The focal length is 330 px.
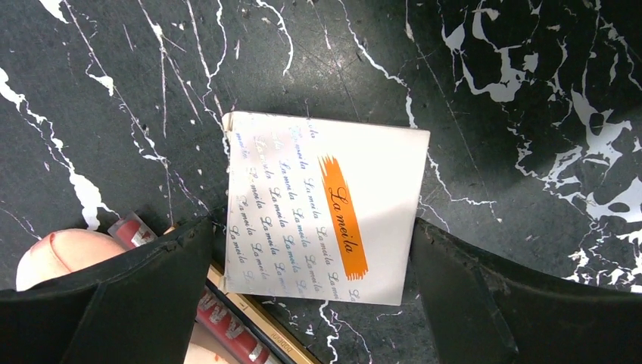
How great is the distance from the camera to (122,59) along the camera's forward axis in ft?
0.440

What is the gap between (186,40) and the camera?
0.435 ft

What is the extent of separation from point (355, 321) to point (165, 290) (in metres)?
0.097

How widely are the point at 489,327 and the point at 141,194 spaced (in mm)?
143

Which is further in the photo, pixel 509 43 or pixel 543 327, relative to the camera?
pixel 509 43

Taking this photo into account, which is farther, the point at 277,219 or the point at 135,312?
the point at 277,219

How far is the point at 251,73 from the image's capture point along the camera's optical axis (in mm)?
136

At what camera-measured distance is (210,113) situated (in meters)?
0.140

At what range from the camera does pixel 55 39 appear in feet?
0.432

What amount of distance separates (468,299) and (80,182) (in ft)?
0.531

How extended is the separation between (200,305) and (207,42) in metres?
0.117

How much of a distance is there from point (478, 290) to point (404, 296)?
7.9 cm

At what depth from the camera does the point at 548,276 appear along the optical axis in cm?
8.2

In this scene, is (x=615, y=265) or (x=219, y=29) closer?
(x=219, y=29)

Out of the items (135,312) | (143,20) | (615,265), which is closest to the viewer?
(135,312)

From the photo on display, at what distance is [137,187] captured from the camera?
0.481 feet

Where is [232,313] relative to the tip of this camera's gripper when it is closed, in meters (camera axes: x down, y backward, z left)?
(0.045, -0.009, 0.038)

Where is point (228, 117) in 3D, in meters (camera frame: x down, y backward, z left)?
(-0.027, -0.130, 0.034)

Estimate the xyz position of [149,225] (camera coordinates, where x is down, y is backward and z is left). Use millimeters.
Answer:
(19, -151, 77)

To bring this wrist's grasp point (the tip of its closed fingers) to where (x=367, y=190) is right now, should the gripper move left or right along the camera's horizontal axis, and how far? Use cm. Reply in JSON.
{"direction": "right", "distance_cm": 2.4}

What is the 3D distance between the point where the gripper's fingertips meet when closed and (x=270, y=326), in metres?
0.055

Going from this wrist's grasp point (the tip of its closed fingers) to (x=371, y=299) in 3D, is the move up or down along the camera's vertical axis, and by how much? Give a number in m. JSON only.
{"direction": "down", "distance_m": 0.033}

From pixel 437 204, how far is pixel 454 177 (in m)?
0.015

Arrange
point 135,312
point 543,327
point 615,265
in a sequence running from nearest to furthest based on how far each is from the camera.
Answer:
point 543,327
point 135,312
point 615,265

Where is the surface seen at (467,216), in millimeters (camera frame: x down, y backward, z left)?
(15, -152, -71)

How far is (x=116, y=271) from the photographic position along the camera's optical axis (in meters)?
0.085

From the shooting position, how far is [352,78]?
13.7 cm
